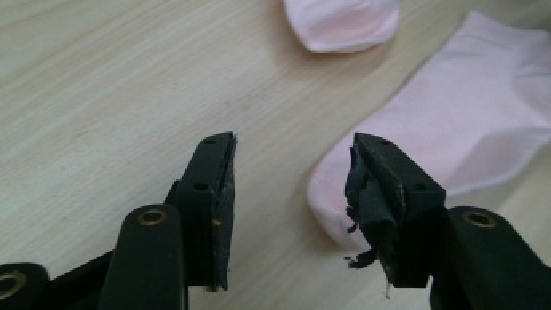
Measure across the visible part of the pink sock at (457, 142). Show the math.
Physical size: about 6.7 cm
Endpoints: (419, 70), (480, 186)
Apparent size = sqrt((480 - 419)^2 + (186 - 70)^2) = 131 px
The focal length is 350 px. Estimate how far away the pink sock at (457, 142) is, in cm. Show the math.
Depth = focal length * physical size / apparent size = 350 * 6.7 / 131 = 17.9 cm
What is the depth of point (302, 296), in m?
0.138
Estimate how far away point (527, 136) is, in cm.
17.4
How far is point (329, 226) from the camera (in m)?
0.149
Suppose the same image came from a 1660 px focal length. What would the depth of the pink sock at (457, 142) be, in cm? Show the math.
Depth = focal length * physical size / apparent size = 1660 * 6.7 / 131 = 84.9 cm
